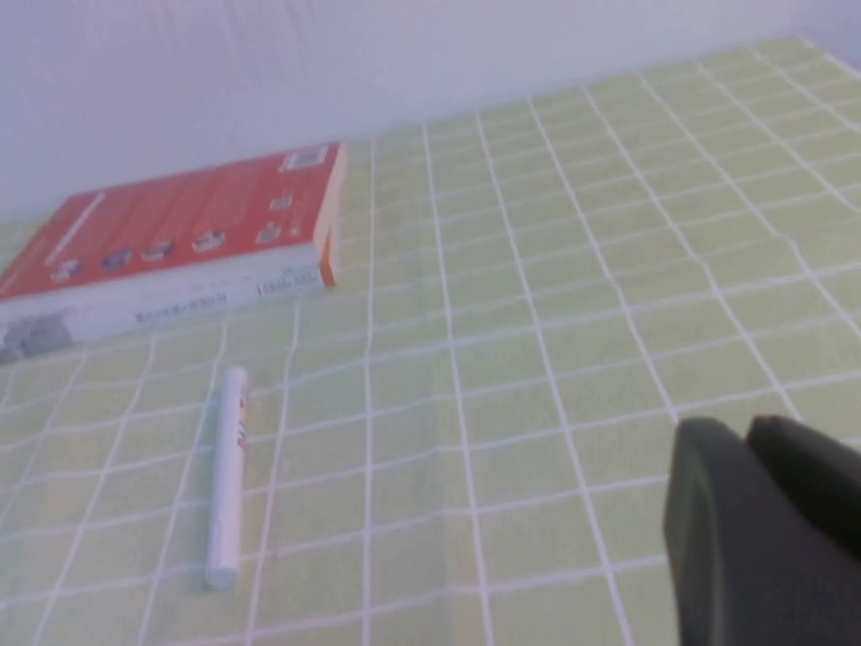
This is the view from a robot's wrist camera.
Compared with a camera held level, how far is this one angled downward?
About 33°
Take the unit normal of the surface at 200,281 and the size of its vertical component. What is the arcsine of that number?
About 10°
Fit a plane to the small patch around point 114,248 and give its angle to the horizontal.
About 1°
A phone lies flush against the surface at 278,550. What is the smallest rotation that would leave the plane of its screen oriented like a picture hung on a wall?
About 90°
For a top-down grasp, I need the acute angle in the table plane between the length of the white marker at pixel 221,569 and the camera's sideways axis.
About 81°
